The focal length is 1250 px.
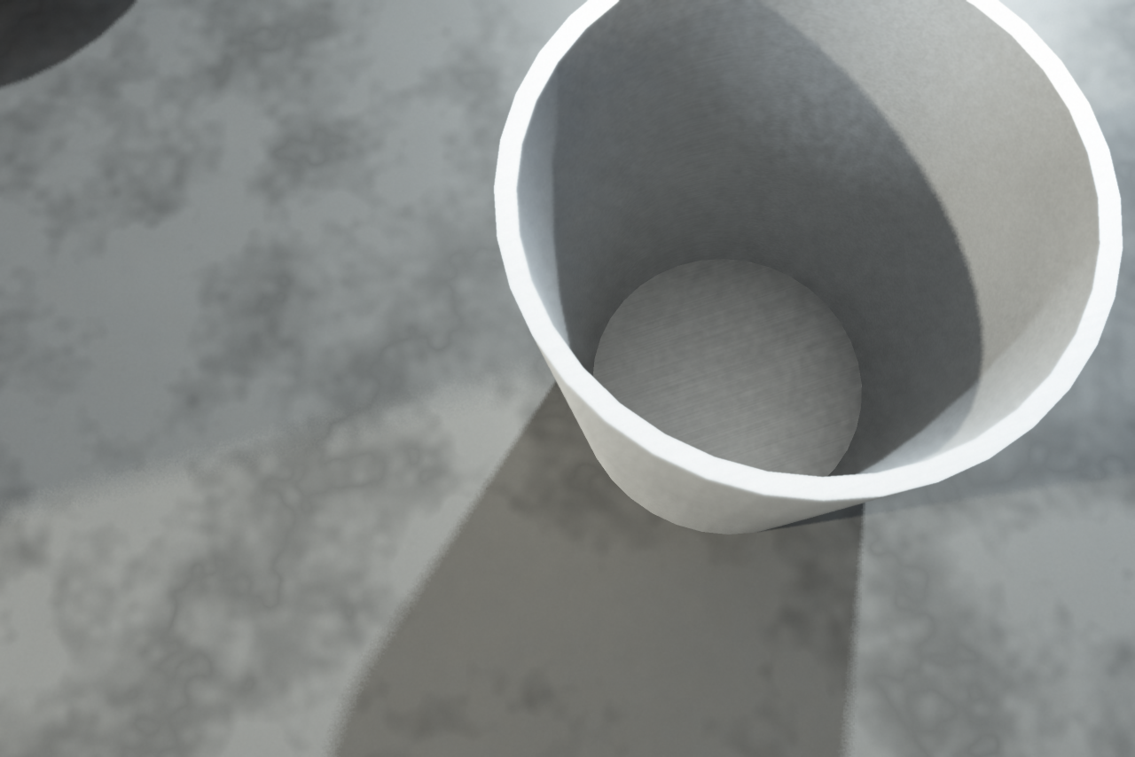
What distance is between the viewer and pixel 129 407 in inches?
10.01

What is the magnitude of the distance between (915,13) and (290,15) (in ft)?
0.497

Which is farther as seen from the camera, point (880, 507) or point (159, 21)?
point (159, 21)

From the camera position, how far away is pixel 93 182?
270mm

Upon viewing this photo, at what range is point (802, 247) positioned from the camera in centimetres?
25.0

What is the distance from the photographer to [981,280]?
0.672 ft

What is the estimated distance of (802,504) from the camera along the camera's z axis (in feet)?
0.551

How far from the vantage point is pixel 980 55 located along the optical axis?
0.187 m

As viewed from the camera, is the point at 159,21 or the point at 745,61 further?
the point at 159,21

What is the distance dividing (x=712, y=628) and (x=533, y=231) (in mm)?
96

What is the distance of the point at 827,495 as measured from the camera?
0.522 feet

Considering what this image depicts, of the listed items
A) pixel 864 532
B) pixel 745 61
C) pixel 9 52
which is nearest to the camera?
pixel 745 61

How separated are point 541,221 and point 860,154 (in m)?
0.065

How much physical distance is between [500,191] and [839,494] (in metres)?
0.061

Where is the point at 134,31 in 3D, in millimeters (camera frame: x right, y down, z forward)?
(-98, -78, 282)

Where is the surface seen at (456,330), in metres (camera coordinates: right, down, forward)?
(-0.023, -0.010, 0.260)

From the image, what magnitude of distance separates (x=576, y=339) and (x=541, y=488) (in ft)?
0.117

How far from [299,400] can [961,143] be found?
0.448 feet

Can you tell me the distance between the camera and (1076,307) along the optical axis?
0.171 m

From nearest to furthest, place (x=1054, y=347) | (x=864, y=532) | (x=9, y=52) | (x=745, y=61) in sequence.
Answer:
(x=1054, y=347), (x=745, y=61), (x=864, y=532), (x=9, y=52)

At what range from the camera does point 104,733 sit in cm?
23.4

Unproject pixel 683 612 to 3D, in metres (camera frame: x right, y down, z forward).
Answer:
(0.022, 0.045, 0.242)
